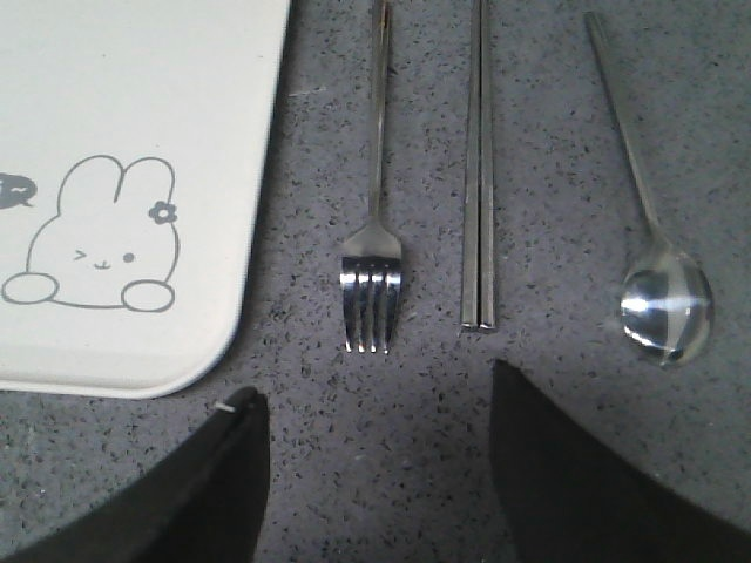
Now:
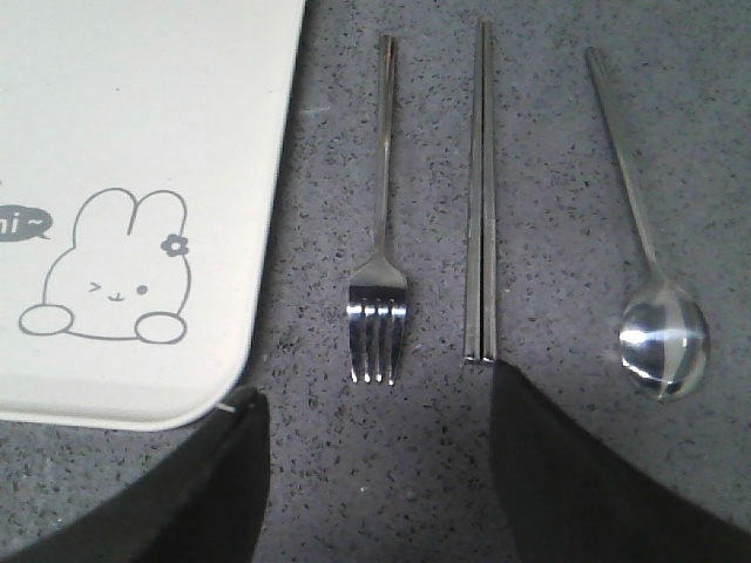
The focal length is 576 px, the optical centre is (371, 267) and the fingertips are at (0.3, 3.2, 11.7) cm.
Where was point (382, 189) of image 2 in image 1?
[377, 155]
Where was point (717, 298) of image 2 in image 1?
[721, 264]
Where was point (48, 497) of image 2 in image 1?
[31, 468]
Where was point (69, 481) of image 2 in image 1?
[53, 451]
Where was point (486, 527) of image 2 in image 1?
[484, 495]
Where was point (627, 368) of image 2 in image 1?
[629, 336]
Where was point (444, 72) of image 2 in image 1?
[440, 37]
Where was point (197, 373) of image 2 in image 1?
[186, 341]
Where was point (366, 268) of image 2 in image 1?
[360, 235]
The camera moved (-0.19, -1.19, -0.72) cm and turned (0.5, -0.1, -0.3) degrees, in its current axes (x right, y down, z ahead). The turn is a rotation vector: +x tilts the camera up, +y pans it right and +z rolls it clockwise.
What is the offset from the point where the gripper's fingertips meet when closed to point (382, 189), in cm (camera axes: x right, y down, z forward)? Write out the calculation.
Same point in image 1: (377, 155)
Lens distortion: small
Corrected for the turn = (377, 155) rotated by (-0.5, 0.1, 0.3) degrees = (379, 160)
Parallax in y = 160 − 189 = -29 px
Pixels from centre = 160 − 267 = -107 px
Depth = (focal length × move down − pixels from centre × move ahead) / parallax = (576 × (-1.19) − (-107) × (-0.72)) / (-29) = (-685.44 − 77.04) / (-29) = -762.48 / (-29) = 26.3 cm
Right of the camera = (x − centre x) × depth / focal length = (382 − 371) × 26.3 / 576 = 0.5 cm
Down from the camera = (y − centre y) × depth / focal length = (189 − 267) × 26.3 / 576 = -3.6 cm
From the fingertips = (right, down, depth) − fingertips = (0.5, -3.6, 26.3) − (0.3, 3.2, 11.7) = (0.2, -6.8, 14.6) cm
Between the fingers? no
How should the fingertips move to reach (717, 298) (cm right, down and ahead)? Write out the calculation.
Same point in image 1: (721, 264)
Lens distortion: small
Corrected for the turn = (721, 264) rotated by (-0.5, 0.1, 0.3) degrees = (722, 271)
Parallax in y = 271 − 298 = -27 px
Pixels from centre = 271 − 267 = 4 px
Depth = (focal length × move down − pixels from centre × move ahead) / parallax = (576 × (-1.19) − 4 × (-0.72)) / (-27) = (-685.44 − (-2.88)) / (-27) = -682.56 / (-27) = 25.3 cm
Right of the camera ≈ 15.0 cm
Down from the camera ≈ 1.3 cm
From the fingertips = (right, down, depth) − fingertips = (15.0, 1.3, 25.3) − (0.3, 3.2, 11.7) = (14.7, -1.9, 13.6) cm
Between the fingers? no
